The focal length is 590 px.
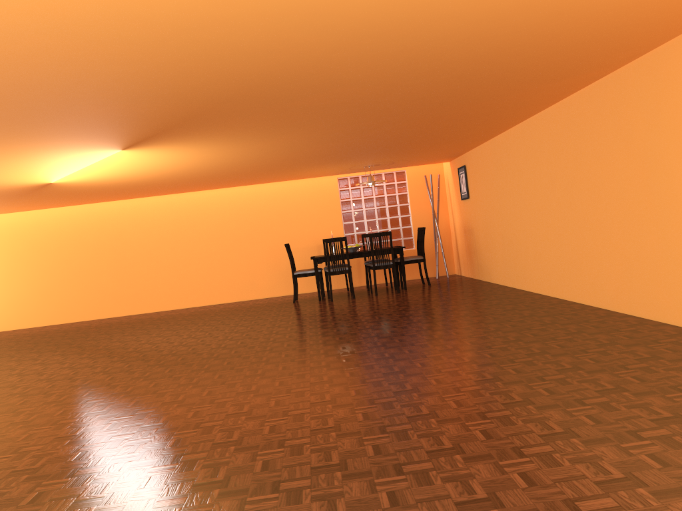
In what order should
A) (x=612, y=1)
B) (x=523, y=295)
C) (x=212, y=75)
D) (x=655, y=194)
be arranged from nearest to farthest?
(x=612, y=1), (x=212, y=75), (x=655, y=194), (x=523, y=295)

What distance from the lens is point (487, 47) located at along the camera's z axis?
10.3ft

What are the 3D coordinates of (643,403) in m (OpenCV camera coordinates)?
(1.21, 0.60, 2.37)

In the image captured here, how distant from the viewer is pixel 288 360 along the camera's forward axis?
4087 mm

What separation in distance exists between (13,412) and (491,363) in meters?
2.83

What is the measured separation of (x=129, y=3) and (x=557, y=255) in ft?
14.3

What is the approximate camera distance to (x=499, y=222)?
6.88 m

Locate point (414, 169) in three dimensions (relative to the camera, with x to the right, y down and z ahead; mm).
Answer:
(1146, -1343, 9199)

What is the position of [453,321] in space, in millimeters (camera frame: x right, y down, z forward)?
(938, 545, 4908)

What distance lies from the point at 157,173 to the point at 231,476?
4.79 m

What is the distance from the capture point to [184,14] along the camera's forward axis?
2226mm

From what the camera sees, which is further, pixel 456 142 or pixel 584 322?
pixel 456 142

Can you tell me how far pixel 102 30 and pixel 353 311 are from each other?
438cm

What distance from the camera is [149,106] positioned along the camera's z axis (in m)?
3.50

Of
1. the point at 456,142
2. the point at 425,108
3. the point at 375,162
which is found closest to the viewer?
the point at 425,108

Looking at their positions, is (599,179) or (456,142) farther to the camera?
(456,142)

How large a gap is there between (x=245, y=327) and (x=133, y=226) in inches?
151

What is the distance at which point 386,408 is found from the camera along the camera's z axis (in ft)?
8.92

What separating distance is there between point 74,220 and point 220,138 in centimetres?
518

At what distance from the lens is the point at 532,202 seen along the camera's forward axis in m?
5.81

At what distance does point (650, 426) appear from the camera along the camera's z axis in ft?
6.99

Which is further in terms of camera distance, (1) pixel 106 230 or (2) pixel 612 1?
(1) pixel 106 230

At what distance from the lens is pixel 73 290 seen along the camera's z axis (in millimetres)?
8962
